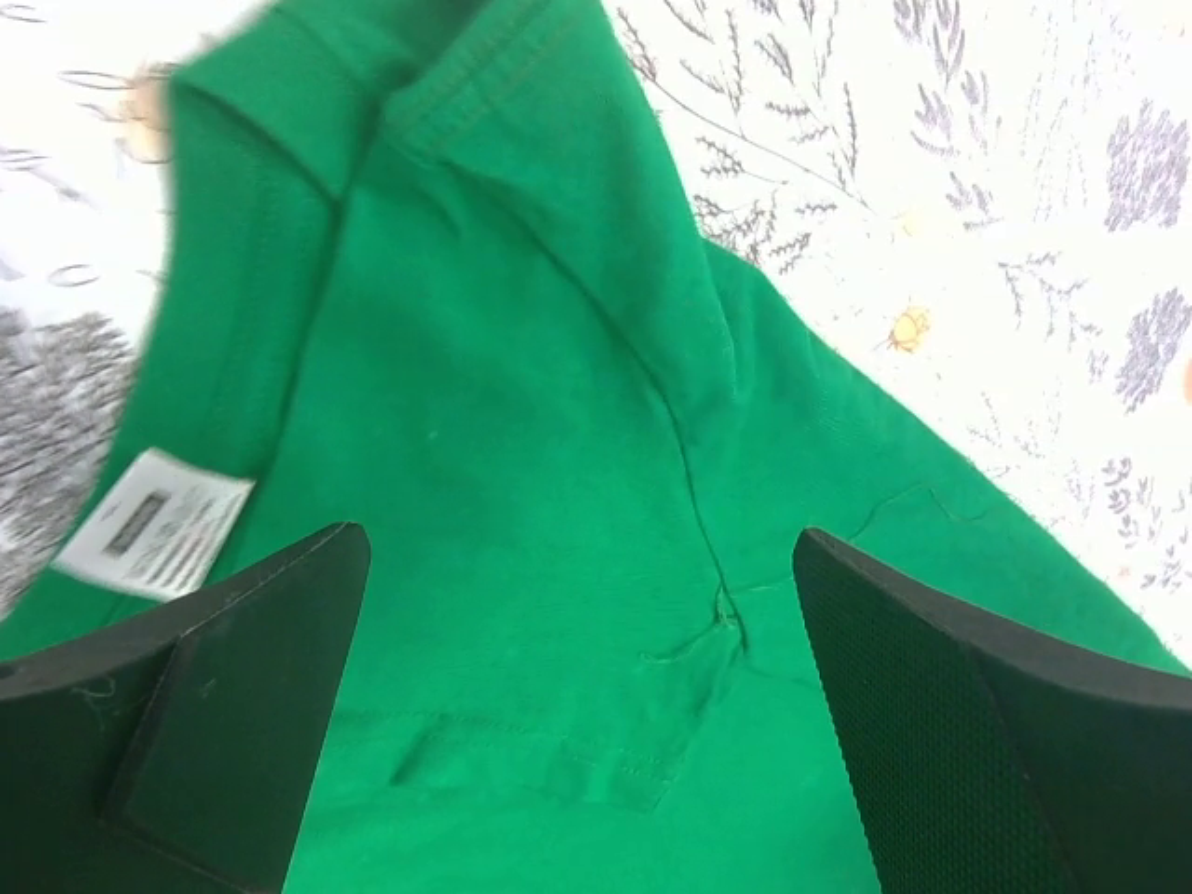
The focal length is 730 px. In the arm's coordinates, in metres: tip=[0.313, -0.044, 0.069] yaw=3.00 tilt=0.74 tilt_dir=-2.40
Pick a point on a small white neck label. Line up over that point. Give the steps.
Small white neck label: at (151, 541)
Spot straight below the gripper: (477, 465)
Offset right in the image ≈ -0.077 m
Offset up in the image ≈ -0.005 m
Image right, in the arm's axes = (cos(yaw), sin(yaw)) = (cos(3.00), sin(3.00)) = (-0.990, 0.141)
Image up, in the arm's axes = (-sin(yaw), cos(yaw)) = (-0.141, -0.990)
Move = offset right × image right + offset up × image up = -0.077 × (-0.990, 0.141) + (-0.005) × (-0.141, -0.990) = (0.077, -0.006) m
Target = tip + move = (0.313, -0.044) + (0.077, -0.006) = (0.390, -0.050) m
Length of the move = √(0.077² + (-0.006)²) = 0.077 m
Already lined up (within 0.02 m)? 0.077 ≥ 0.02, so no
